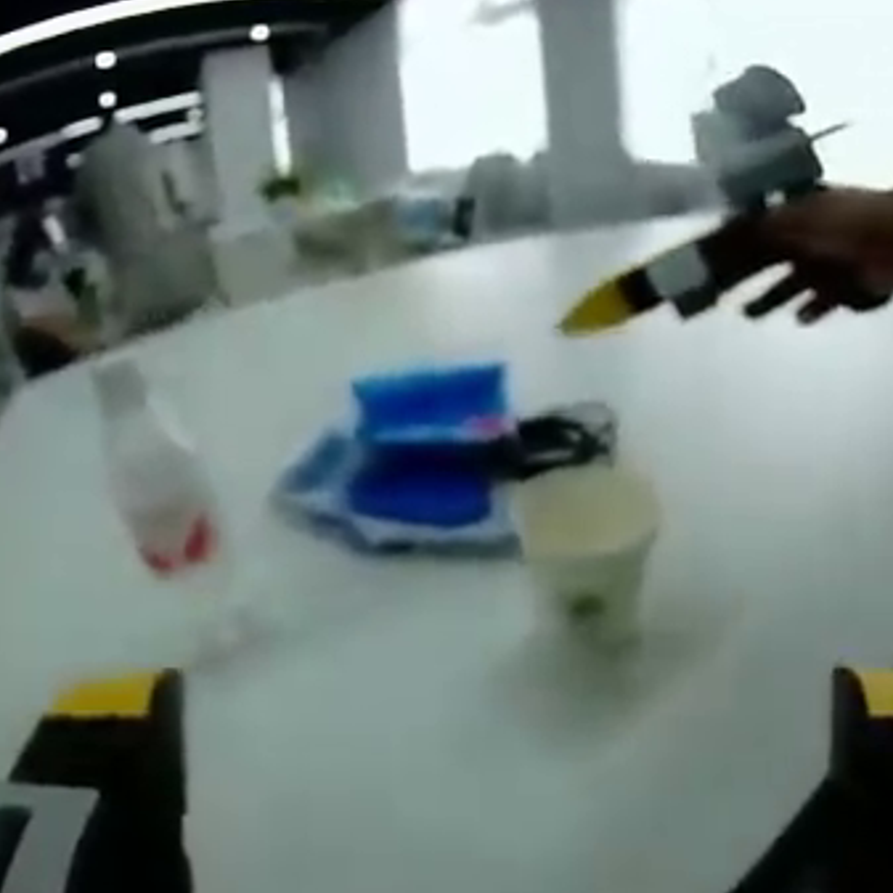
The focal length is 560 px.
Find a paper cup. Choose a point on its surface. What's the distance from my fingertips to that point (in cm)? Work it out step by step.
Where the fingertips would meet: at (488, 660), depth ~ 12.4 cm
Paper cup: at (586, 520), depth ~ 27.6 cm
Ahead = object depth - fingertip depth = 27.6 - 12.4 = 15.2 cm
Right of the fingertips ~ 4.6 cm
Down from the fingertips ~ -1.2 cm
Straight-line distance = sqrt(ahead**2 + right**2 + down**2) = sqrt(15.2**2 + 4.6**2 + (-1.2)**2) = 15.9 cm
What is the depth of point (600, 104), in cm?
274.1
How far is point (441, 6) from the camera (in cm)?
336.4
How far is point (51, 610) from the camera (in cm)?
30.9
